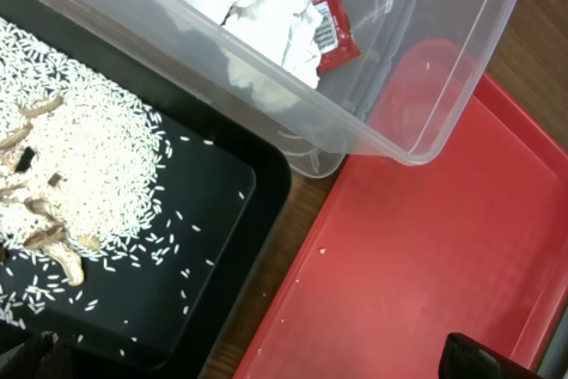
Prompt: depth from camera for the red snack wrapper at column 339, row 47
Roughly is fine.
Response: Looks like 0.29 meters.

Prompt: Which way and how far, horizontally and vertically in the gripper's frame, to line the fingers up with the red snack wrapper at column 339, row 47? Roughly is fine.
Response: It's 0.06 meters right and 0.06 meters up in the gripper's frame.

